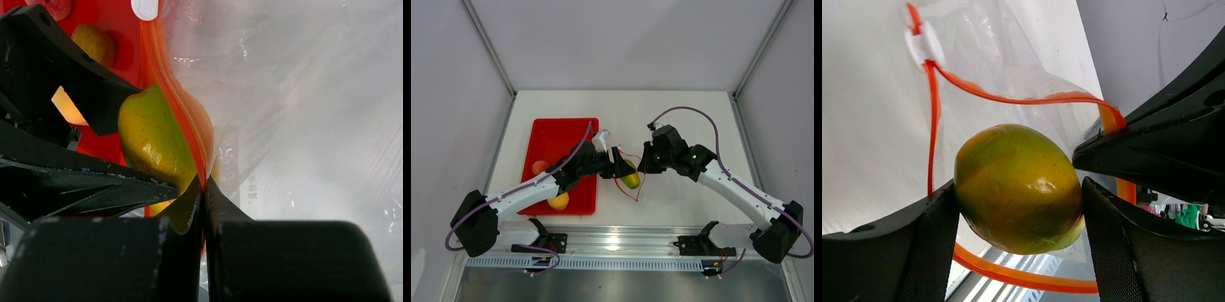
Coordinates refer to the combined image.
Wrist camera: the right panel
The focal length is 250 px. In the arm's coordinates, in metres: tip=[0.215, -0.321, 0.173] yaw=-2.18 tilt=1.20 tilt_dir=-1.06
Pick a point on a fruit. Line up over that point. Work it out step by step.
Fruit: at (1018, 189)
Where the gripper would land: (1021, 178)
Offset right in the picture ≈ -0.032 m
Offset up in the picture ≈ -0.004 m
Picture right, in the arm's axes = (cos(yaw), sin(yaw)) = (cos(-2.18), sin(-2.18)) = (-0.572, -0.820)
Picture up, in the arm's axes = (-sin(yaw), cos(yaw)) = (0.820, -0.572)
Move = offset right × picture right + offset up × picture up = -0.032 × (-0.572, -0.820) + (-0.004) × (0.820, -0.572) = (0.015, 0.029) m
Goal = tip + move = (0.215, -0.321) + (0.015, 0.029) = (0.230, -0.292) m
Distance to move = √(0.015² + 0.029²) = 0.033 m
Lined up to begin with (within 0.02 m)? 0.033 ≥ 0.02, so no
